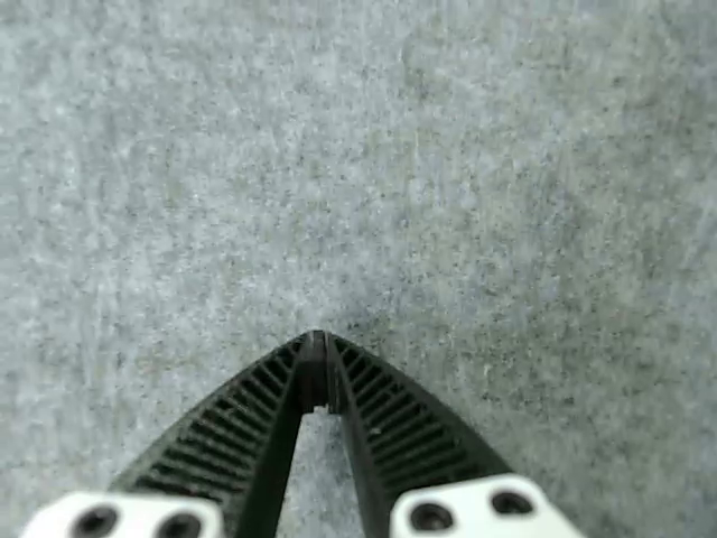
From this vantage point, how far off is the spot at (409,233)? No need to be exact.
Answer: Approx. 14 cm.
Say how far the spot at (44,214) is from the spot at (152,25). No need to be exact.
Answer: Approx. 7 cm.
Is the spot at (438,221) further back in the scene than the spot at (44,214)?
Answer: Nope.
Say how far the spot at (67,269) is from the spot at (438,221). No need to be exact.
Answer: Approx. 11 cm.
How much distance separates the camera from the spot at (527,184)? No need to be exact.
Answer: Approx. 13 cm.
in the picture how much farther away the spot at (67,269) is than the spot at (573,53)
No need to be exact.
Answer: Approx. 2 cm.
